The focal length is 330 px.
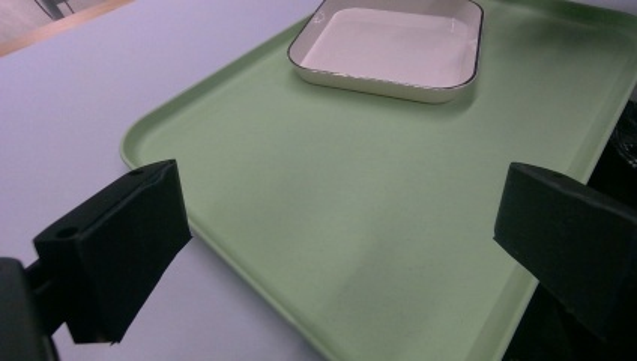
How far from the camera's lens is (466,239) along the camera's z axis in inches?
6.98

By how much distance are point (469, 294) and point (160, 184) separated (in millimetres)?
149

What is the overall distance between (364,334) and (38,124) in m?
0.305

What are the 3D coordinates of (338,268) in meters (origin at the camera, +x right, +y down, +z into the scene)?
(0.012, 0.047, 0.172)

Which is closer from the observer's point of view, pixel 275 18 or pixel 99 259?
pixel 99 259

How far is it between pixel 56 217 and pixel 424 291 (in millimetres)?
228

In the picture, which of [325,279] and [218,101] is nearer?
[325,279]

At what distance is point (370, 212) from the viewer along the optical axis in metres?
0.192

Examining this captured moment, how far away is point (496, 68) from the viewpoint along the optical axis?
0.268 metres

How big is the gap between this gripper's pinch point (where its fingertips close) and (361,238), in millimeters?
76

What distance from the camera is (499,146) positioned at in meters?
0.217

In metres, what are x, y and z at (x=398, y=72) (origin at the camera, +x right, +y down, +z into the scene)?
(0.069, -0.090, 0.273)

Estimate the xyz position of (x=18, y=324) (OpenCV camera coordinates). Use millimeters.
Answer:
(-41, 20, 45)

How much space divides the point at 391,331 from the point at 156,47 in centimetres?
34.2

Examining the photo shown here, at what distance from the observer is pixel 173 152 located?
0.235 metres

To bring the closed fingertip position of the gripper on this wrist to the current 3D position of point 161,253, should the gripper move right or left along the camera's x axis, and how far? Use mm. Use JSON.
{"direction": "left", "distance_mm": 49}

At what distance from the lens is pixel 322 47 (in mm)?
305

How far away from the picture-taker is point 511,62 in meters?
0.272

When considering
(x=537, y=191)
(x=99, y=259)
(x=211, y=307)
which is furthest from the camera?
(x=211, y=307)

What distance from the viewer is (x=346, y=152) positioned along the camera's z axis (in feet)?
0.731

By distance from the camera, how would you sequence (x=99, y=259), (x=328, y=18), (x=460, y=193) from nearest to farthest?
(x=99, y=259), (x=460, y=193), (x=328, y=18)

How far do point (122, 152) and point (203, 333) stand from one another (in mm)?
138

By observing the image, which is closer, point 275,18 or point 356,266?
point 356,266

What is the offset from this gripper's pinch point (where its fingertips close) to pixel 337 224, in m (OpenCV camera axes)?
(0.001, 0.019, 0.076)

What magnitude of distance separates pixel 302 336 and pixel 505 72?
25.3 centimetres

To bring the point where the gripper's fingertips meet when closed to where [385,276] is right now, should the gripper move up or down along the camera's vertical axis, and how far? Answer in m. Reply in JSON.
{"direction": "down", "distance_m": 0.043}

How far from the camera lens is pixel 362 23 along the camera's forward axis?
0.328 metres
